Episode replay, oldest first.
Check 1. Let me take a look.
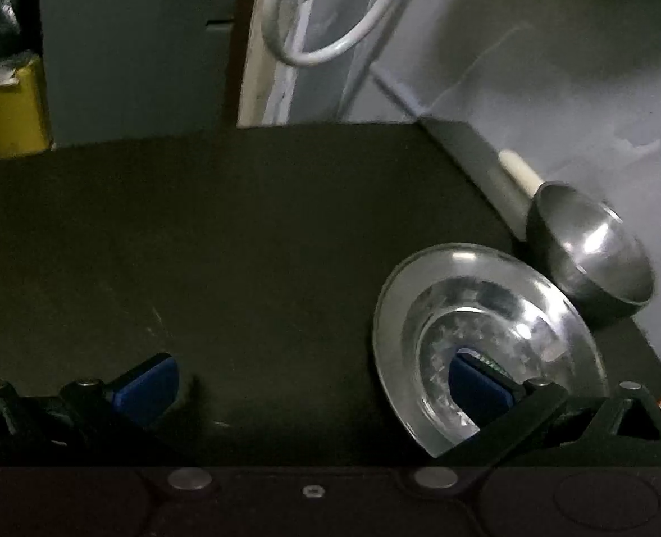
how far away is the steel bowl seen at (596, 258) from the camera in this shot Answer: Its depth is about 29.5 cm.
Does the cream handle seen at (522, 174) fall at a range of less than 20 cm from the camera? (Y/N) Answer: N
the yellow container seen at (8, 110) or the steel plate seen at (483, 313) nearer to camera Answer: Closer: the steel plate
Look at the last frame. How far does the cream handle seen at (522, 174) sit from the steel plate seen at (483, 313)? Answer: It comes to 18.8 cm.
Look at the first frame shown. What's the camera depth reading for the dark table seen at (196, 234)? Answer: The dark table seen at (196, 234) sits about 23.8 cm away.
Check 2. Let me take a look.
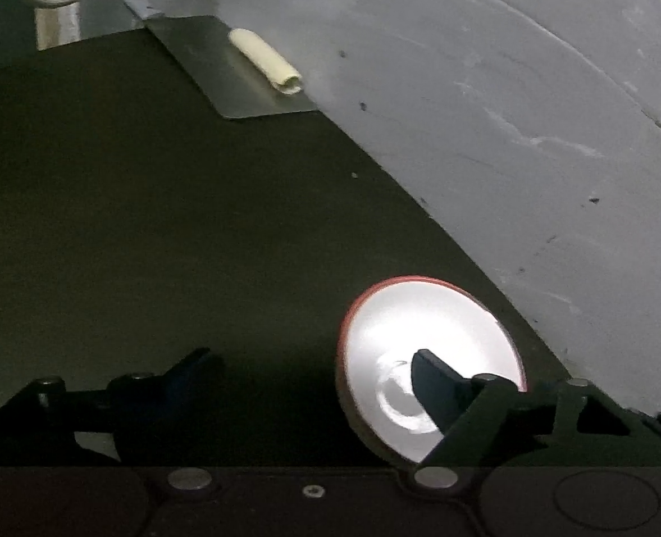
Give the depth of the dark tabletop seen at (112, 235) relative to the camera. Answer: Depth: 19.1 cm.
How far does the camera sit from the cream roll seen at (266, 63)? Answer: 29.9 cm from the camera.
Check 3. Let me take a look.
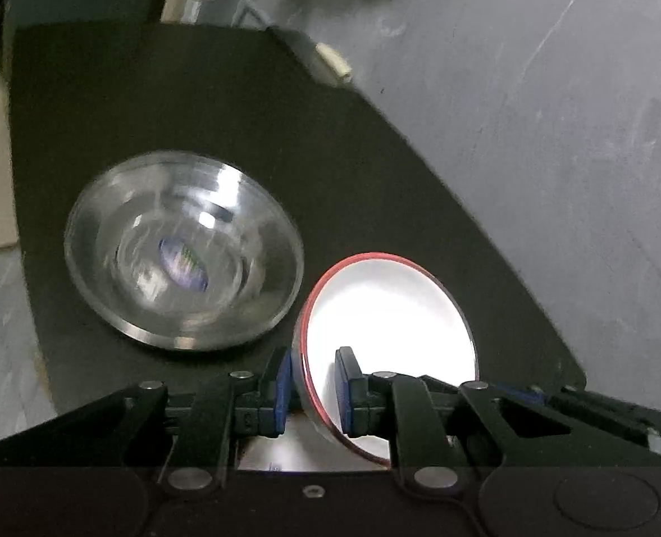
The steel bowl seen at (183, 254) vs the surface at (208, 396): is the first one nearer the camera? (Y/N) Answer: N
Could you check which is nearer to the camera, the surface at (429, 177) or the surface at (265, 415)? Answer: It's the surface at (265, 415).
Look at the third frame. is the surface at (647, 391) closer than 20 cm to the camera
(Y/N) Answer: N
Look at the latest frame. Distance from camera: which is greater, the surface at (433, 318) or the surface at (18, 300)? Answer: It would be the surface at (18, 300).
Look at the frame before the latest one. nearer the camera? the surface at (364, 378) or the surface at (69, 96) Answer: The surface at (364, 378), I think.
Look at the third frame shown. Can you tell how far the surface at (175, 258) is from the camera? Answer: 27.5 cm.
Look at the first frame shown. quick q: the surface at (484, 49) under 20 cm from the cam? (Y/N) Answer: N
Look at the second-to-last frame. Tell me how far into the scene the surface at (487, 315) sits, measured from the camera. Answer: The camera is 18.3 cm from the surface at (487, 315).
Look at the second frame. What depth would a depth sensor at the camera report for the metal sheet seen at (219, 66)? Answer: Estimated at 29.9 cm.
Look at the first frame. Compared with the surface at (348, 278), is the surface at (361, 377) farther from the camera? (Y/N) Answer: N
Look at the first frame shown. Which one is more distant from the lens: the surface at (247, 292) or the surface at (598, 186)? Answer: The surface at (598, 186) is more distant.
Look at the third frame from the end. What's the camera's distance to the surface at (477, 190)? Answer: About 34.9 cm from the camera.
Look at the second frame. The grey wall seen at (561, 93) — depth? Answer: The grey wall seen at (561, 93) sits about 17.6 cm away.
